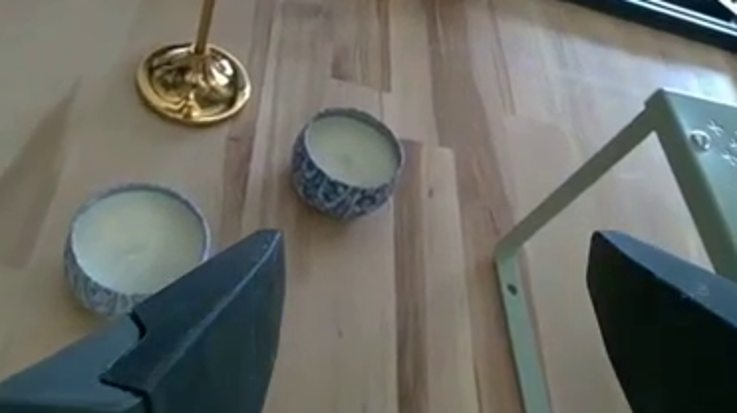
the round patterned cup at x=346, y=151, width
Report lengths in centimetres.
5.9 cm
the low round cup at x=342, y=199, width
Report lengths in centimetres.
5.9 cm
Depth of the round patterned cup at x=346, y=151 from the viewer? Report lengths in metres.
0.361 m
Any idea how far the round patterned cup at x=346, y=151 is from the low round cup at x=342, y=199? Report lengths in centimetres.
2.9 cm
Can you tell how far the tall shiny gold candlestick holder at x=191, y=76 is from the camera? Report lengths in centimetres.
37.8 cm
